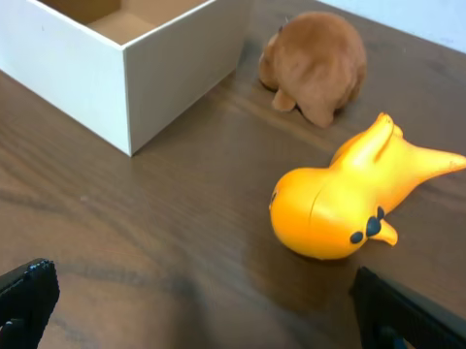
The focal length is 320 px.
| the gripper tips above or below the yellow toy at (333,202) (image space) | below |
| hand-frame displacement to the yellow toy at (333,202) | 0.079 m right, 0.024 m down, 0.095 m forward |
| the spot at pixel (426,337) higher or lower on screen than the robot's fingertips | lower |
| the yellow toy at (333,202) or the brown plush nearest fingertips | yellow toy |
